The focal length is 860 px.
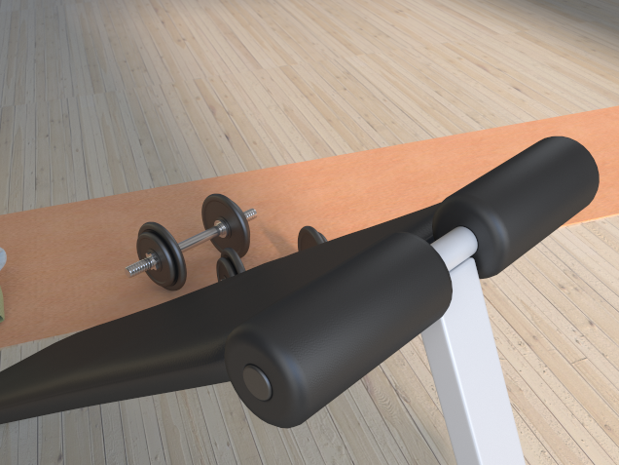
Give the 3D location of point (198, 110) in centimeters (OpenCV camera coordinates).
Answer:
(-41, -46, 327)

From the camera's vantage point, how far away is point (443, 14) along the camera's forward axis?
4304mm

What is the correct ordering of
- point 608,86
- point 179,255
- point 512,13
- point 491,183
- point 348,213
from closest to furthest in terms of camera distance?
1. point 491,183
2. point 179,255
3. point 348,213
4. point 608,86
5. point 512,13

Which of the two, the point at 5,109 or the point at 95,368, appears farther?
the point at 5,109

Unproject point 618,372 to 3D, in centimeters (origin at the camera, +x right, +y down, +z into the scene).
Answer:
(62, 28, 169)

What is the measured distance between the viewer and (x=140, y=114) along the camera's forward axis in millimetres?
3272

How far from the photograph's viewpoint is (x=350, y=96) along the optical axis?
10.8 feet

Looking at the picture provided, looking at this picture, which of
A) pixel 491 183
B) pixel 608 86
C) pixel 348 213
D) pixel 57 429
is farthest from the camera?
pixel 608 86

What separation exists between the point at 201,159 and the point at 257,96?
2.04 ft

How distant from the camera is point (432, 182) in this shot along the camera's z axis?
2540 millimetres

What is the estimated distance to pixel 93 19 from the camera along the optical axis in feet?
15.4

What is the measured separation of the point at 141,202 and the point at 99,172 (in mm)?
310

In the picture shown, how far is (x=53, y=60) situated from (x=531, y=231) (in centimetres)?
361

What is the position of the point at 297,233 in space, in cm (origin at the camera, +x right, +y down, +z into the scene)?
(-3, 0, 232)

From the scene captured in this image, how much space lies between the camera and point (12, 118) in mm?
3335

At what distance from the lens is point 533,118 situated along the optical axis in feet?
9.66

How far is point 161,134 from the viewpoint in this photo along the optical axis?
307 centimetres

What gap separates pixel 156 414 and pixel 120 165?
1318 millimetres

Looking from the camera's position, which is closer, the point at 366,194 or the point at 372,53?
the point at 366,194

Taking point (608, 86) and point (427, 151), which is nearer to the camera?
point (427, 151)

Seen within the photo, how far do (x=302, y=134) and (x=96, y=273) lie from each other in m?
1.02

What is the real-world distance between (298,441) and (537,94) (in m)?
2.00

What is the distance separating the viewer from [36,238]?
7.93ft
